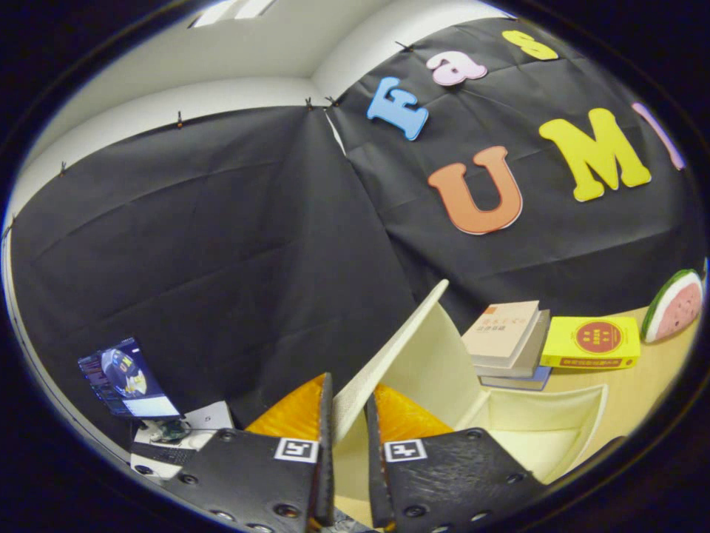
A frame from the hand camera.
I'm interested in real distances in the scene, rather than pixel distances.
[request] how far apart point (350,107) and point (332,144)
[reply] Approximately 28.4 cm
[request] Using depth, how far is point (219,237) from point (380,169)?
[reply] Approximately 73.1 cm
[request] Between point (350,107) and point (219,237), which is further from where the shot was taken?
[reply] Point (350,107)
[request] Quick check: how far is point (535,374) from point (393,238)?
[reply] Approximately 83.0 cm
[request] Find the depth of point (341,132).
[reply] Approximately 102.2 cm
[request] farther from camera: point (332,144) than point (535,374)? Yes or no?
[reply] Yes
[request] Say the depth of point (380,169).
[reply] Approximately 96.9 cm
